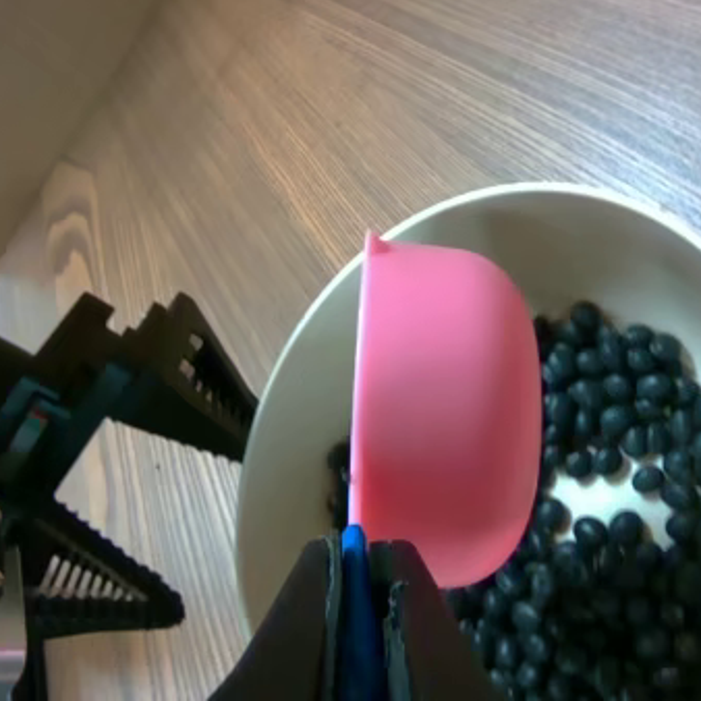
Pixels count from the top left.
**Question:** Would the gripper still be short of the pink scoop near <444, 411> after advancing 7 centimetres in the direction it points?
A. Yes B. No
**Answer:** B.

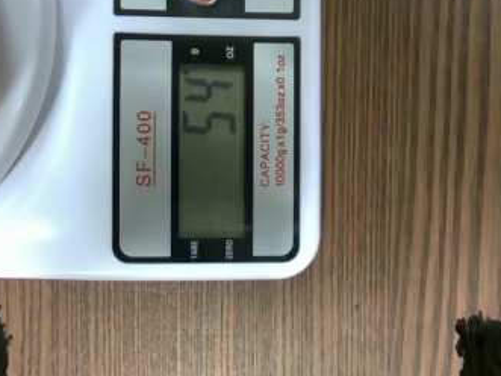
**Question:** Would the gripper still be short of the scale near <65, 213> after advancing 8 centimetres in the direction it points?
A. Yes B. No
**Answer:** B.

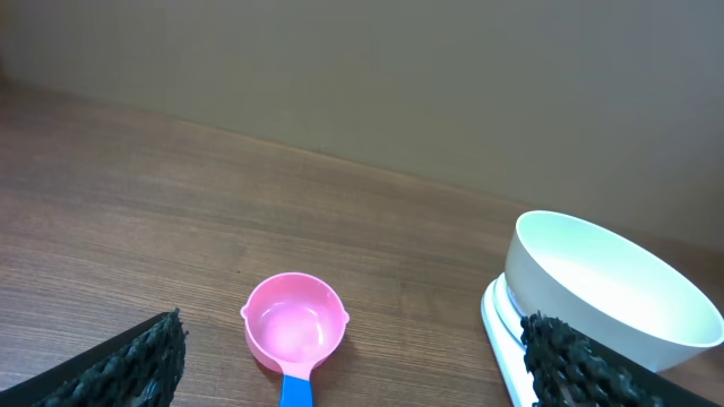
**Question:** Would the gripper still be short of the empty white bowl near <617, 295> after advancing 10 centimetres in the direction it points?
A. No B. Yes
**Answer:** B.

